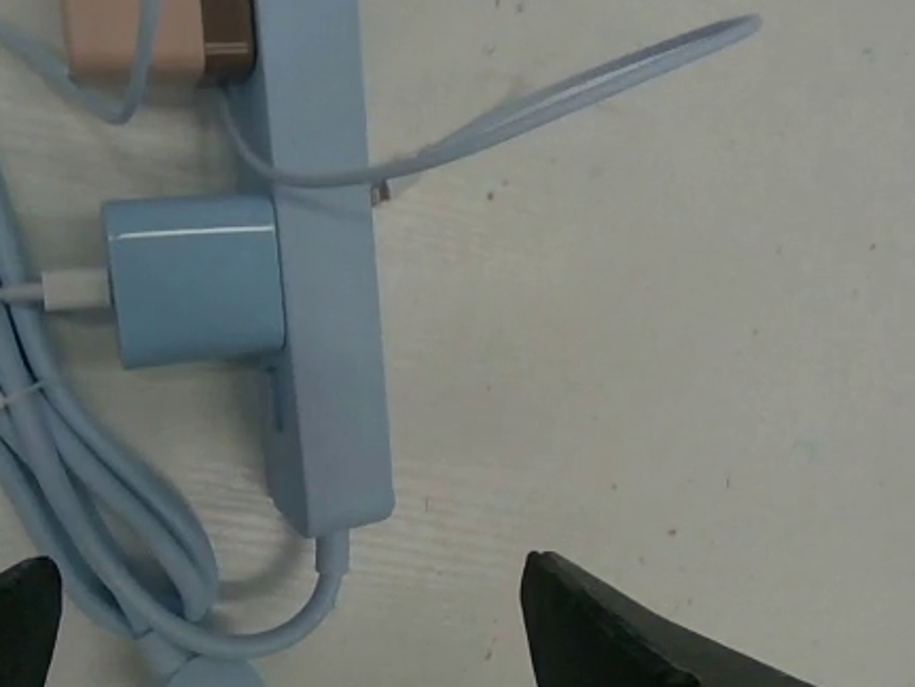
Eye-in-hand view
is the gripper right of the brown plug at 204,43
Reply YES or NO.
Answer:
YES
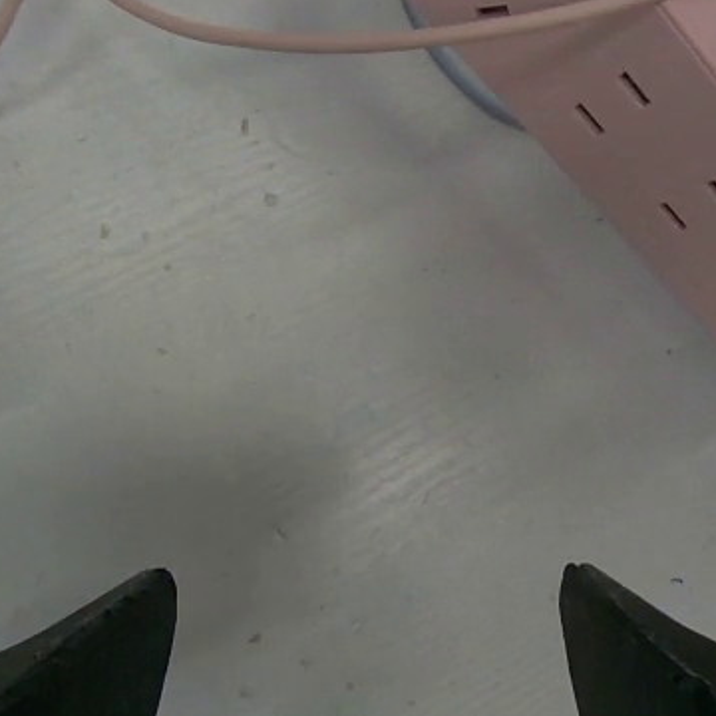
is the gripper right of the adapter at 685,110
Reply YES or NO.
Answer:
NO
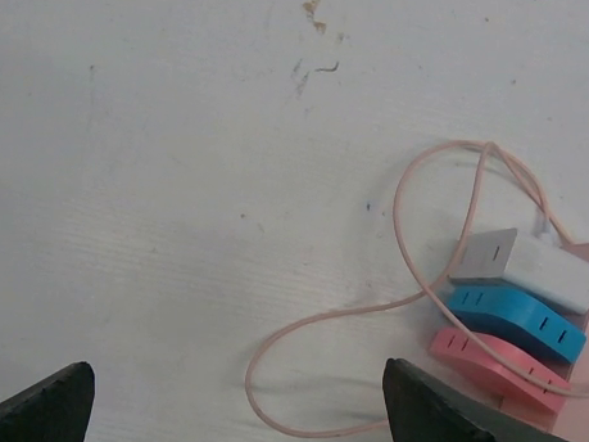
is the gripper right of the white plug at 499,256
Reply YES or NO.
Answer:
NO
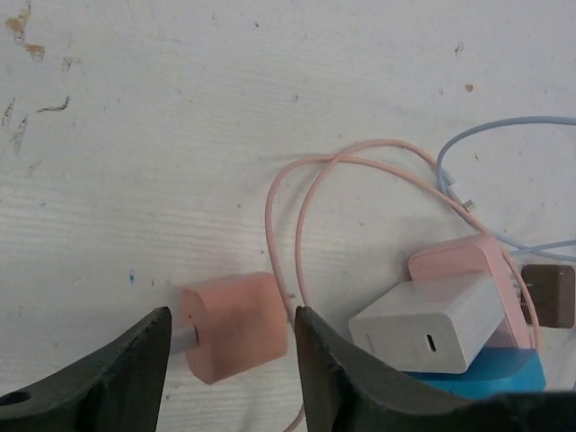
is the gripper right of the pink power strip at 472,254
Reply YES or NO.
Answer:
NO
